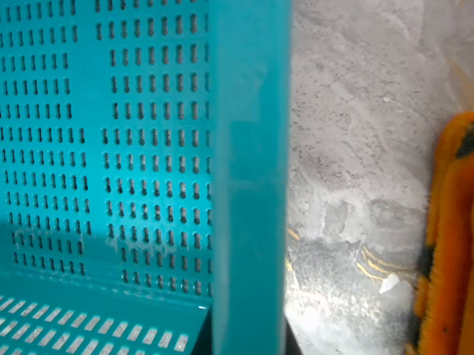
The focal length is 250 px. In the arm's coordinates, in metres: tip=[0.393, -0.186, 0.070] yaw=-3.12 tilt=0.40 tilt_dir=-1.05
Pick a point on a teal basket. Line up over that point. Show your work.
Teal basket: at (88, 69)
Where the gripper would land: (261, 247)
Error right in the picture ~ -0.098 m
Error up in the picture ~ 0.088 m
Picture right, in the arm's axes = (cos(yaw), sin(yaw)) = (cos(-3.12), sin(-3.12)) = (-1.000, -0.022)
Picture up, in the arm's axes = (-sin(yaw), cos(yaw)) = (0.022, -1.000)
Move = error right * picture right + error up * picture up = -0.098 * (-1.000, -0.022) + 0.088 * (0.022, -1.000) = (0.100, -0.086) m
Goal = tip + move = (0.393, -0.186) + (0.100, -0.086) = (0.493, -0.272) m
Length of the move = sqrt(0.100**2 + (-0.086)**2) = 0.132 m
Lined up before the move (within 0.02 m)? 0.132 >= 0.02, so no
